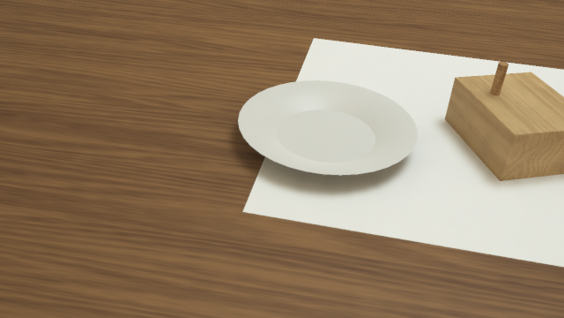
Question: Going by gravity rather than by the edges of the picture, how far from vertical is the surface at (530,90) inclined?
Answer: 90°.

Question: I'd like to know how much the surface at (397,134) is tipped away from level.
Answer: 19°.

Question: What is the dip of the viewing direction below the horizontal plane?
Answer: 35°.

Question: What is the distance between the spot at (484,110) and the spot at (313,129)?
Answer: 13.7 cm.

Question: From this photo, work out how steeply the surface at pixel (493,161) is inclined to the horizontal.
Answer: 90°.

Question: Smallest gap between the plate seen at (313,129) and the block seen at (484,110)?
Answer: 4.3 cm.

